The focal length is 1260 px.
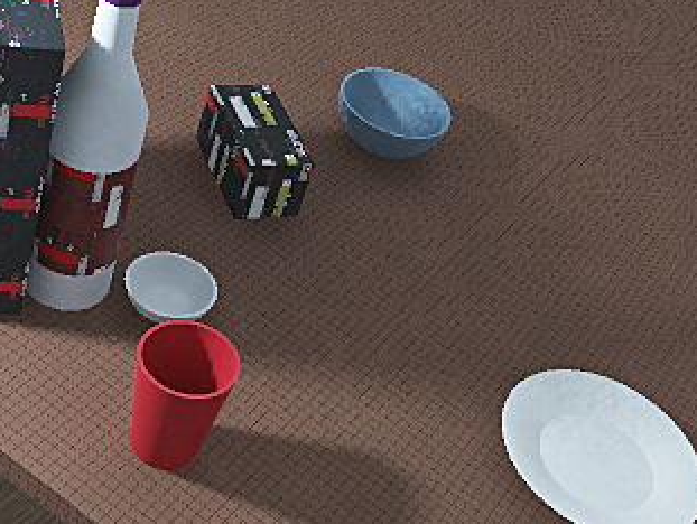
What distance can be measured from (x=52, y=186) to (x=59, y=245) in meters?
0.06

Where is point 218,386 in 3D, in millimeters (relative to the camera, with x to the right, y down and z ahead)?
(-98, 94, 948)

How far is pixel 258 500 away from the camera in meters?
0.96

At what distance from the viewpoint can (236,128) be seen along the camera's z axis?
3.887 feet

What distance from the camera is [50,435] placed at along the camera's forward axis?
947 mm

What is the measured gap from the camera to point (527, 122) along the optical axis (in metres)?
1.48

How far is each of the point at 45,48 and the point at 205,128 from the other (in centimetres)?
39.6

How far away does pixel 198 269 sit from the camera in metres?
1.09

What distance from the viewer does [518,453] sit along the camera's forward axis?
1054 mm

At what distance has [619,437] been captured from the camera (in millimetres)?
1120

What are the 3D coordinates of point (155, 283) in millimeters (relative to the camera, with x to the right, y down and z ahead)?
(-168, 19, 1091)

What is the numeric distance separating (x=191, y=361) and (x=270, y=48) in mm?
577

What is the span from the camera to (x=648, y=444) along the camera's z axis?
1.12 meters

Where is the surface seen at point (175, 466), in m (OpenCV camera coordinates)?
(-0.131, 0.156, 0.955)

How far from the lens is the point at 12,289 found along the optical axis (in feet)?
3.29
